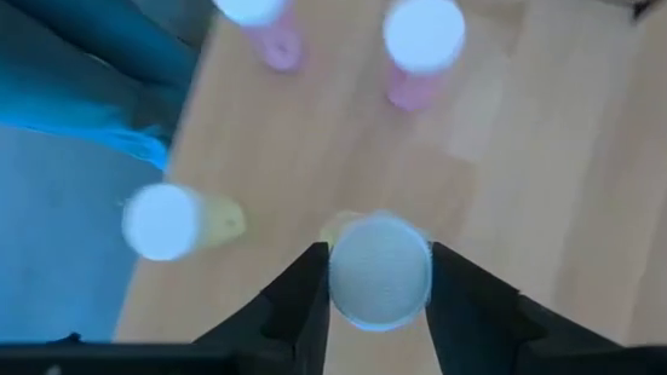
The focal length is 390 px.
Q1. Tell me if pixel [211, 130] is farther away than pixel [35, 225].
(A) No
(B) Yes
A1. (A) No

Q2. the camera and pixel [337, 116] less than 10 cm apart?
(A) No
(B) Yes
A2. (A) No

Q3. Who's closer to the camera, the pale yellow medicine bottle at [378, 270] or pixel [254, 284]?
(A) the pale yellow medicine bottle at [378, 270]
(B) pixel [254, 284]
A3. (A) the pale yellow medicine bottle at [378, 270]

Q4. quick q: pixel [98, 255] under 60 cm from the cam?
(A) Yes
(B) No
A4. (B) No

